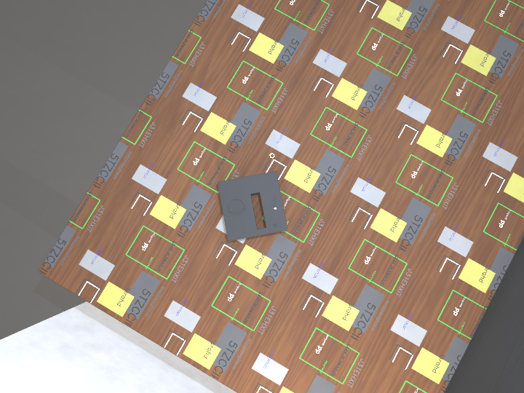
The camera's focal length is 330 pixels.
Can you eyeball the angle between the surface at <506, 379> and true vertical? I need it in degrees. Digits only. 0
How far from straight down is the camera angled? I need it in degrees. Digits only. 5
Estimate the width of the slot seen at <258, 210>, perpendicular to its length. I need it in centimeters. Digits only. 2
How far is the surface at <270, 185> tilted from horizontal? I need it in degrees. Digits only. 0
